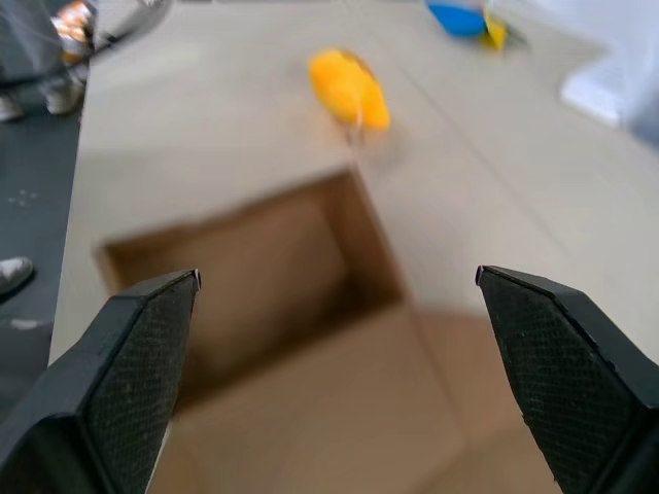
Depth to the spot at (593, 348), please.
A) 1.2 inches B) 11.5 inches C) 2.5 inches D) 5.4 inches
C) 2.5 inches
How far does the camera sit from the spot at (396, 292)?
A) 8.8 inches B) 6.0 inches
A) 8.8 inches
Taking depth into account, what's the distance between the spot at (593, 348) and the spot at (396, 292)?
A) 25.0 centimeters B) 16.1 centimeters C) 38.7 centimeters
B) 16.1 centimeters
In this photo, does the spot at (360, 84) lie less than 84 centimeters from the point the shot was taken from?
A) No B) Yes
B) Yes
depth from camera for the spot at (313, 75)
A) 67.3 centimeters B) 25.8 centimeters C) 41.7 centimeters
C) 41.7 centimeters
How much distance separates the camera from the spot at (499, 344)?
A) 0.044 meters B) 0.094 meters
B) 0.094 meters
